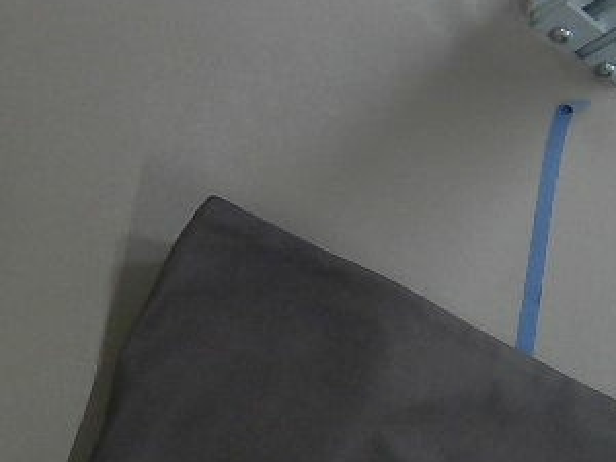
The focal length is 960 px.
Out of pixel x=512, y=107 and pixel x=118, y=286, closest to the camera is pixel x=118, y=286.
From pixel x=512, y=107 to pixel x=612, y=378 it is 13.2 cm.
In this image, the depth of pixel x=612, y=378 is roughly 44.1 cm.
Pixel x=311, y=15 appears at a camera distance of 40.3 cm.
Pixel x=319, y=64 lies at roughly 39.7 cm from the camera.
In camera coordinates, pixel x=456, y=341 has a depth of 39.1 cm.
